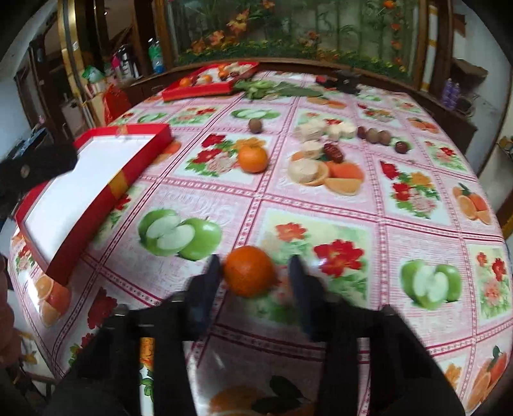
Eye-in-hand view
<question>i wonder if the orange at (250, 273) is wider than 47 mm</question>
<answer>Nope</answer>
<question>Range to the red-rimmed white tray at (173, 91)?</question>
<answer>400 mm</answer>
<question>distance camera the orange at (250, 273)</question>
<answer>110 mm</answer>
